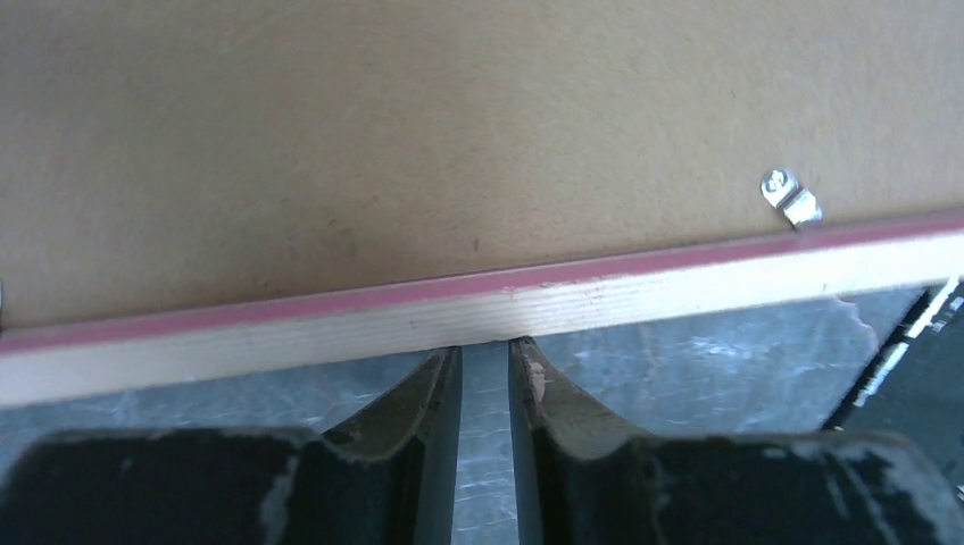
With respect to the gripper tips, the lateral displacement of the small metal clip at <788, 198> is 8.9cm to the right.
From where the picture was taken, the small metal clip at <788, 198> is about 14.1cm away.
